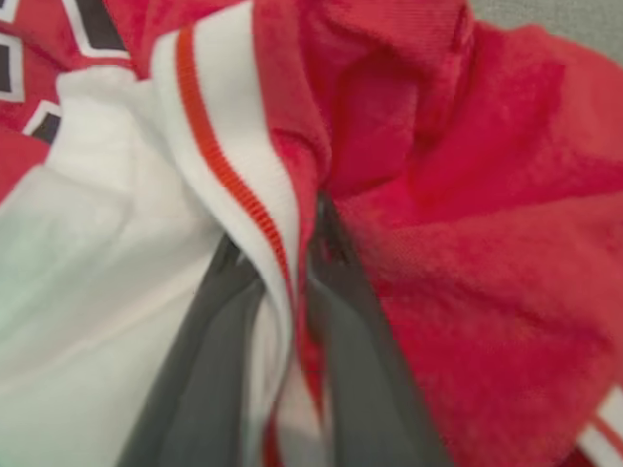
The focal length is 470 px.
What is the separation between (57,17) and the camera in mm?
124

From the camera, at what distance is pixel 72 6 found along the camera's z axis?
125 millimetres

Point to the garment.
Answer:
(482, 234)

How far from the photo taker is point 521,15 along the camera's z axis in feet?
0.54

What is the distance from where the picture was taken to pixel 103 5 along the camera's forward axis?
0.413 feet

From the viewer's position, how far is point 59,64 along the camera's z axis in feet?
0.41
